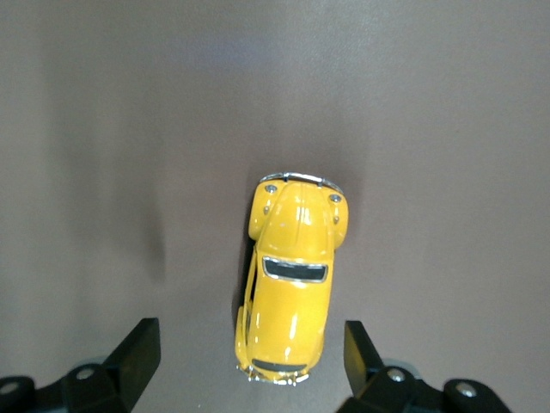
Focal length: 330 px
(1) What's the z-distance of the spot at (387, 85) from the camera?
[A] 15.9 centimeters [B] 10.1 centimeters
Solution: A
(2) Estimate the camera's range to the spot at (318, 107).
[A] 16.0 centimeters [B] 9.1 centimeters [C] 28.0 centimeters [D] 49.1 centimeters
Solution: A
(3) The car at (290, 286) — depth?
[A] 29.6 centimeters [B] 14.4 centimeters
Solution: B
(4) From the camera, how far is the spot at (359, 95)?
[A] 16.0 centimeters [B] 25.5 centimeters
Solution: A
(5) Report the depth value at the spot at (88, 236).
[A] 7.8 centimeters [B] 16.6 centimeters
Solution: B
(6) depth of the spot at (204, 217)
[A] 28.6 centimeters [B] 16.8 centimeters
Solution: B
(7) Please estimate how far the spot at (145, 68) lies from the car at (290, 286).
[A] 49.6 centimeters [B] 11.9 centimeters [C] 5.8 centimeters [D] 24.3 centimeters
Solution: B
